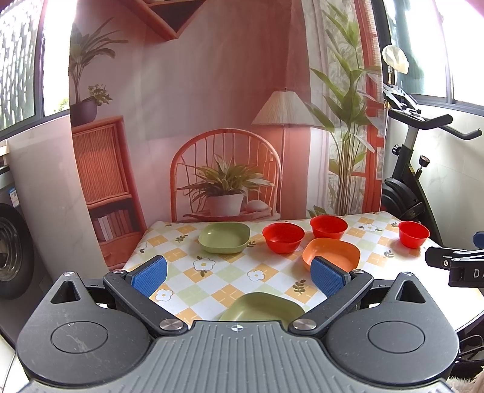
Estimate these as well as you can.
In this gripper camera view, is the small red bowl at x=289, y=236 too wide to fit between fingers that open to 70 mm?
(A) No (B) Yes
B

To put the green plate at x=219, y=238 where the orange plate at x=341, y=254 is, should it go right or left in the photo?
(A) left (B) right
B

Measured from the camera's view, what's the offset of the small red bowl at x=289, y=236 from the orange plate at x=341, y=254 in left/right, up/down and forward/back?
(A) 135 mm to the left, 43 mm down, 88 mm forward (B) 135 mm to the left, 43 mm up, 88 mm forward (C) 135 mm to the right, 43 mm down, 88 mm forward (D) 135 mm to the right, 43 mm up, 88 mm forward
B

